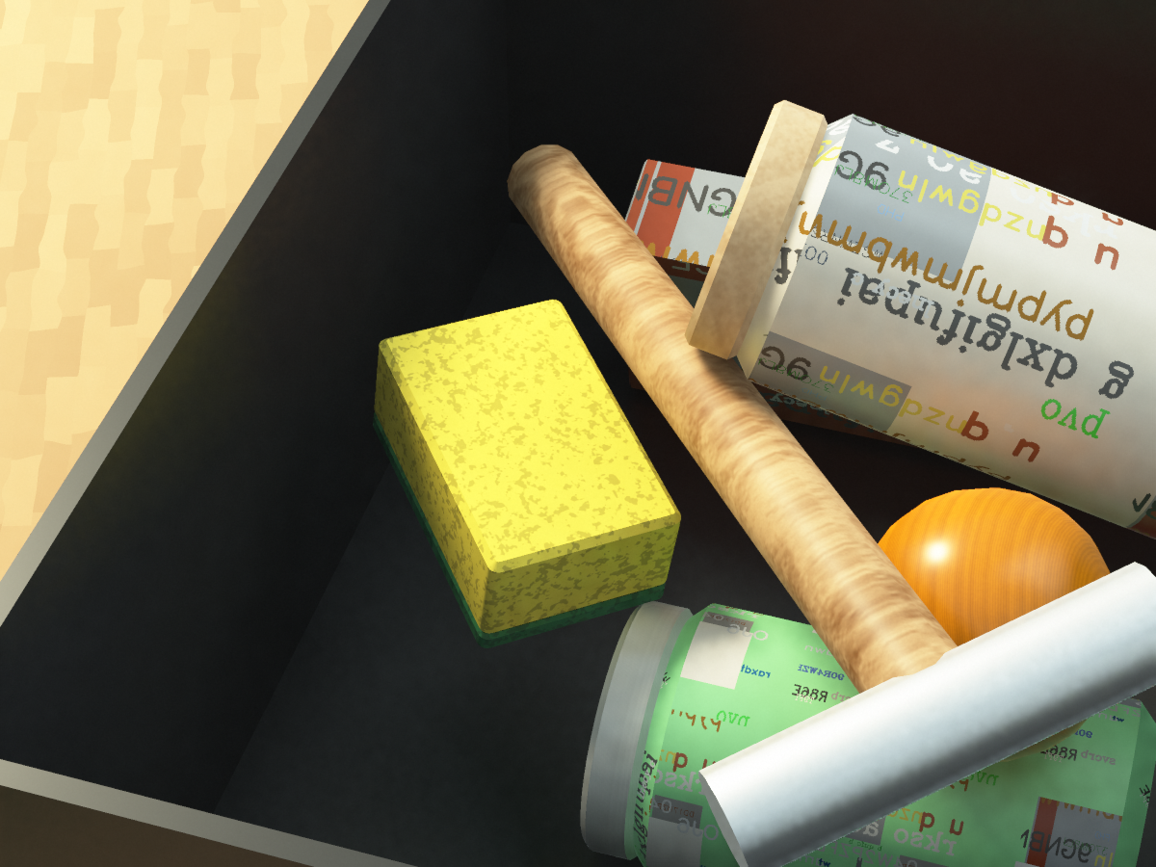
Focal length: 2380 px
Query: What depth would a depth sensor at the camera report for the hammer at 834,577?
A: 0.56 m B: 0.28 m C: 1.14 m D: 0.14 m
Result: A: 0.56 m
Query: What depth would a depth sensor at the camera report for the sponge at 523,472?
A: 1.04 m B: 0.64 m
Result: B: 0.64 m
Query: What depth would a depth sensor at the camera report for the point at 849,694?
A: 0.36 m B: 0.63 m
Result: B: 0.63 m
